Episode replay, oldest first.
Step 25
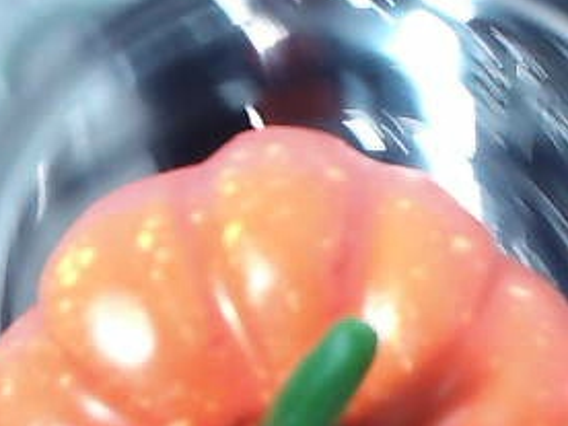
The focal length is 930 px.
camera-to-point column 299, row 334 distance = 9 centimeters
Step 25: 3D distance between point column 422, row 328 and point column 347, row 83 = 27 centimeters
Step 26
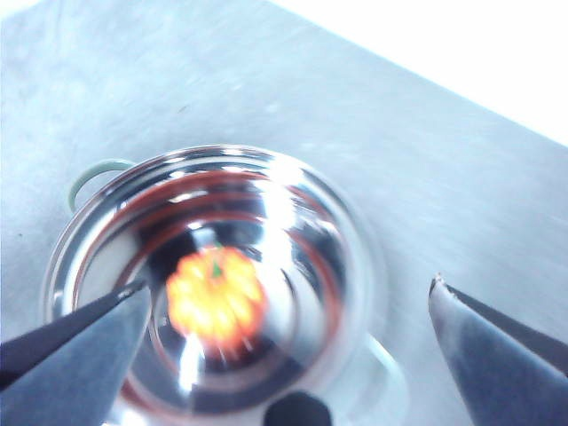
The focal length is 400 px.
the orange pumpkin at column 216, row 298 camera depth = 31 centimeters
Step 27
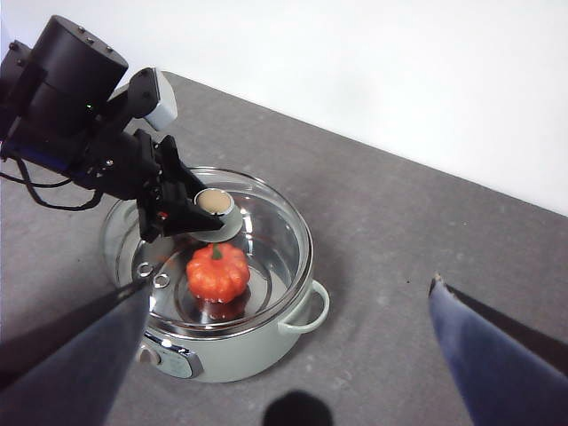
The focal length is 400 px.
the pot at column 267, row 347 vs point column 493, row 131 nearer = the pot at column 267, row 347
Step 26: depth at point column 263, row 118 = 54 centimeters
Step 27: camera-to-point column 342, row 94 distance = 81 centimeters
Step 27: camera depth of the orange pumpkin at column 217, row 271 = 50 centimeters
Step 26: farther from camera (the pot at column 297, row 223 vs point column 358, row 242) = the pot at column 297, row 223
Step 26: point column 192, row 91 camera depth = 56 centimeters
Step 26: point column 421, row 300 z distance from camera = 42 centimeters
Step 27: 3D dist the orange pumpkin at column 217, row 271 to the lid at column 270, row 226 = 10 centimeters
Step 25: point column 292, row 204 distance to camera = 9 centimeters
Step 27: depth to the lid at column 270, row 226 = 56 centimeters
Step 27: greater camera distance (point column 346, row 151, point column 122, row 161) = point column 346, row 151
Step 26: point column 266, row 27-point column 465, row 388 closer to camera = point column 465, row 388
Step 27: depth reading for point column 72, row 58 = 31 centimeters
